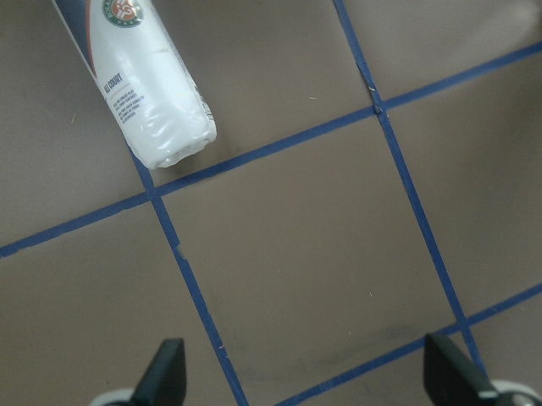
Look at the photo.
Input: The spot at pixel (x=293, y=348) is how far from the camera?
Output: approx. 387 millimeters
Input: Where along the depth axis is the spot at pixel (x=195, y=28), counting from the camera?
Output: approx. 374 millimeters
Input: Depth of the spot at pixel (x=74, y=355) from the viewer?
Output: approx. 366 millimeters
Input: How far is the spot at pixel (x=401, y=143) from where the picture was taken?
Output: approx. 396 millimeters
